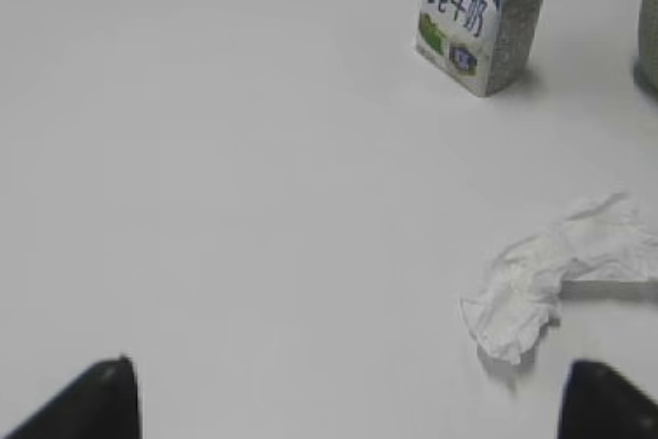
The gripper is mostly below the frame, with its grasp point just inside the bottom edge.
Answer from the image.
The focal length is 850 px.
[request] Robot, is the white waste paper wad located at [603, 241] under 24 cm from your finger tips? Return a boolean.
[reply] false
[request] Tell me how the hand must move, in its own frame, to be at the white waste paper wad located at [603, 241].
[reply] 13.2 cm to the right, 9.9 cm down, 29.7 cm forward
